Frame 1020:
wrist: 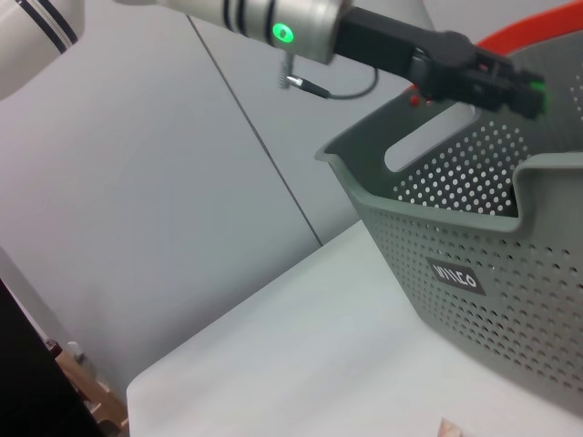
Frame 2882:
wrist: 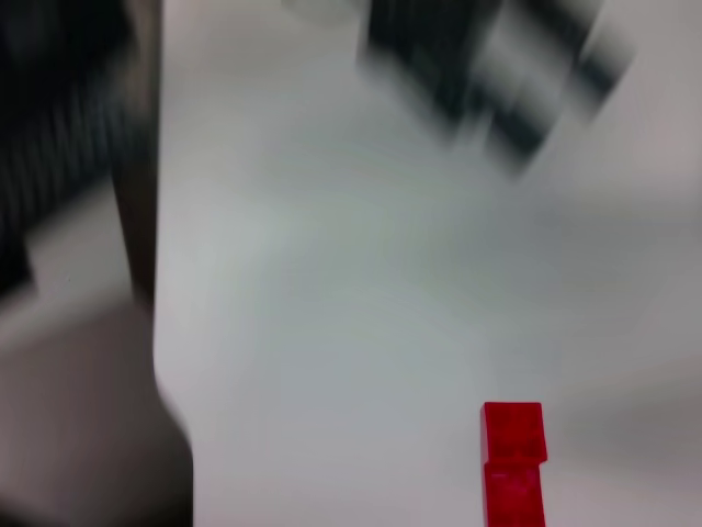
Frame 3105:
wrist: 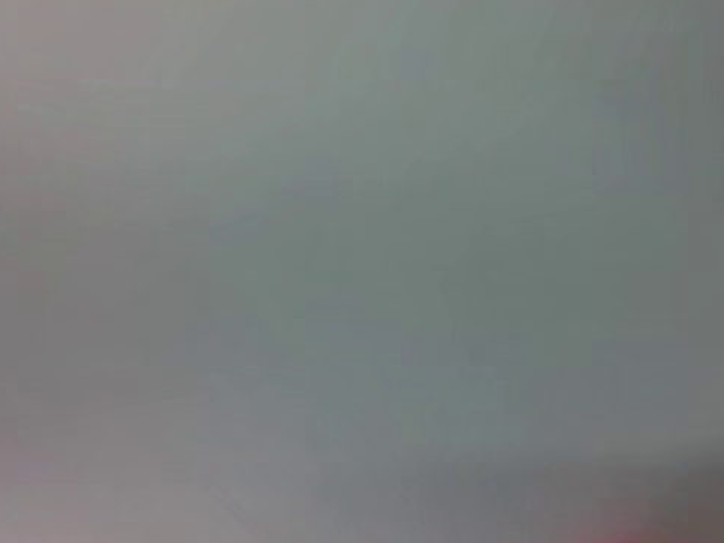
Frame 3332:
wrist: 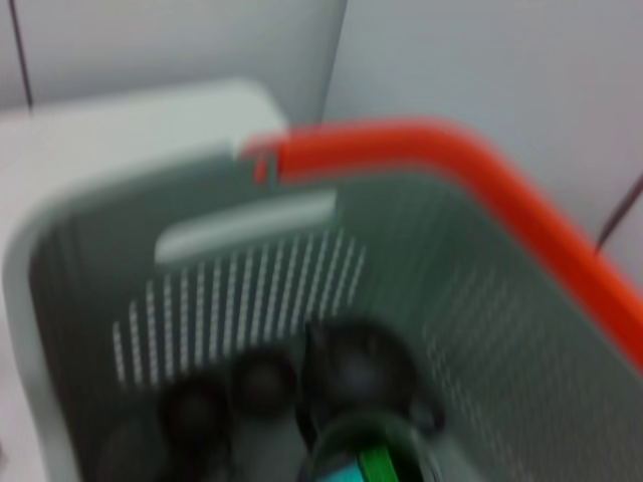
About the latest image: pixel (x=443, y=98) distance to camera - 0.506 m.
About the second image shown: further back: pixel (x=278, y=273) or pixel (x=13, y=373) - Pixel (x=13, y=373).
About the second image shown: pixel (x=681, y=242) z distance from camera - 0.357 m.
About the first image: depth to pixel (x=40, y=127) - 0.772 m.
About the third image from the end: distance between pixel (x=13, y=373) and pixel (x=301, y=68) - 0.425 m.
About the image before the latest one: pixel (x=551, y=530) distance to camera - 0.192 m.
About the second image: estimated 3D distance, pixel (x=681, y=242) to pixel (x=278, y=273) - 0.226 m.
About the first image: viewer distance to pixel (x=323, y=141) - 0.901 m.
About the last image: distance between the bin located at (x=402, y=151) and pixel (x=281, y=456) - 0.215 m.
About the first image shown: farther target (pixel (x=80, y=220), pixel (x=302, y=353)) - Pixel (x=80, y=220).
